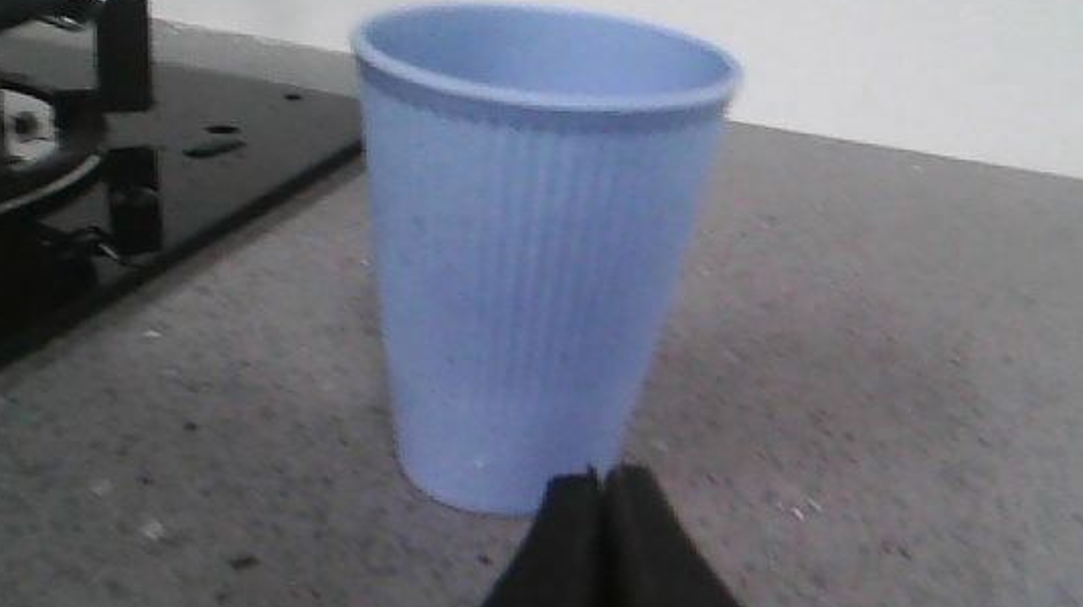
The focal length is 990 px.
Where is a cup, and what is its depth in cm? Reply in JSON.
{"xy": [543, 138], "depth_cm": 17.8}
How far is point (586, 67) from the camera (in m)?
0.243
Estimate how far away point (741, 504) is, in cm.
25.5
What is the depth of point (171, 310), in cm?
29.7
